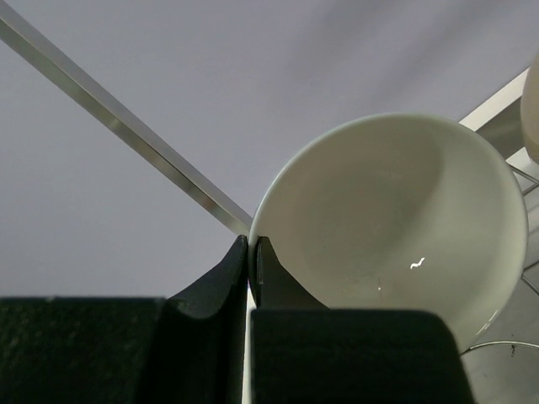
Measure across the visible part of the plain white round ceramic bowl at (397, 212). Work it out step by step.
True size ≈ 11.3 cm
Opposite edges: (277, 177), (524, 257)
Size in pixels = √((524 − 277)² + (257 − 177)²) = 260 px
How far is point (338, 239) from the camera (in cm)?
17.1
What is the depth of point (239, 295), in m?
0.087
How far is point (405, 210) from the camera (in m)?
0.167
